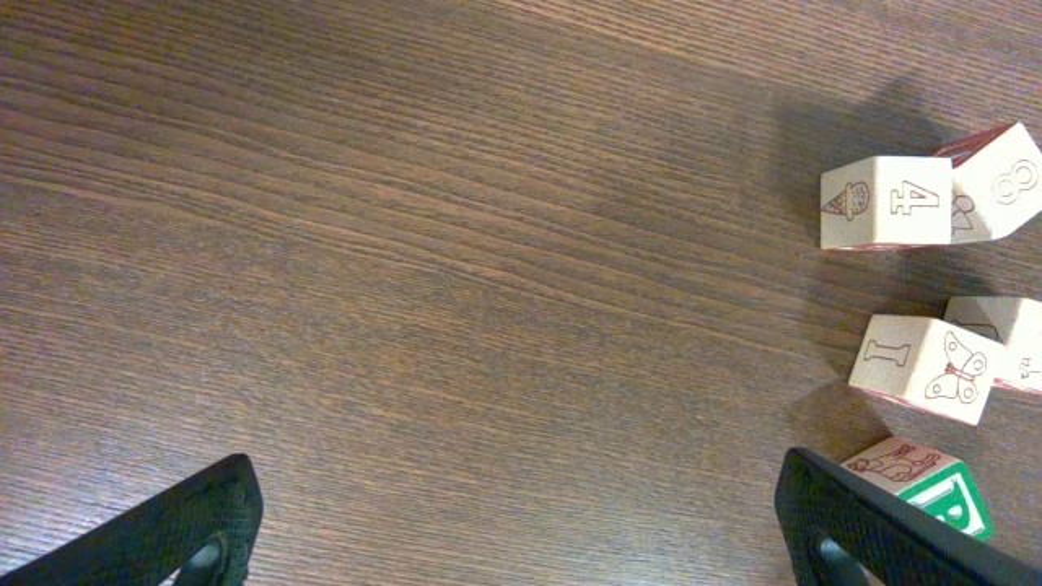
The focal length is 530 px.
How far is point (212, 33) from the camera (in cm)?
19.2
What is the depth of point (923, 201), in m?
0.181
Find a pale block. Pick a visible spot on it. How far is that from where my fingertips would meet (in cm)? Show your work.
Where the fingertips would meet: at (517, 481), depth ≈ 9.5 cm
Pale block: at (888, 192), depth ≈ 18.0 cm
Ahead = object depth - fingertip depth = 18.0 - 9.5 = 8.5 cm
Right of the fingertips ≈ 12.7 cm
Down from the fingertips ≈ -6.9 cm
Total distance = √(ahead² + right² + down²) = √(8.5² + 12.7² + (-6.9)²) = 16.8 cm
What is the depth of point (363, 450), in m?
0.196
